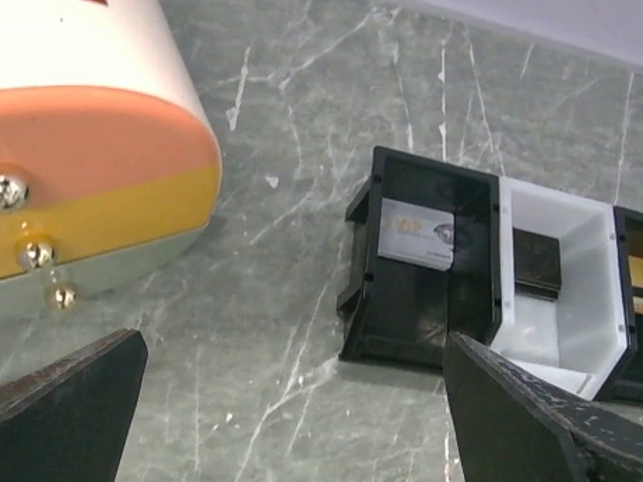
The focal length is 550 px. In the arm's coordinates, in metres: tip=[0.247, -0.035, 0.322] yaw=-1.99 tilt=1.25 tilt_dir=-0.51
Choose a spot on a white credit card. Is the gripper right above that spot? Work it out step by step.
White credit card: at (417, 234)
Where the gripper would land: (215, 438)
Offset right in the image ≈ 0.177 m
Offset up in the image ≈ 0.194 m
Image right, in the arm's axes = (cos(yaw), sin(yaw)) = (cos(-1.99), sin(-1.99)) = (-0.407, -0.913)
Image up, in the arm's axes = (-sin(yaw), cos(yaw)) = (0.913, -0.407)
Move = offset right * image right + offset up * image up = 0.177 * (-0.407, -0.913) + 0.194 * (0.913, -0.407) = (0.105, -0.241) m
Target = tip + move = (0.247, -0.035) + (0.105, -0.241) = (0.352, -0.276) m
Length of the move = sqrt(0.105^2 + (-0.241)^2) = 0.263 m
Lined up (within 0.02 m)? 0.263 >= 0.02, so no
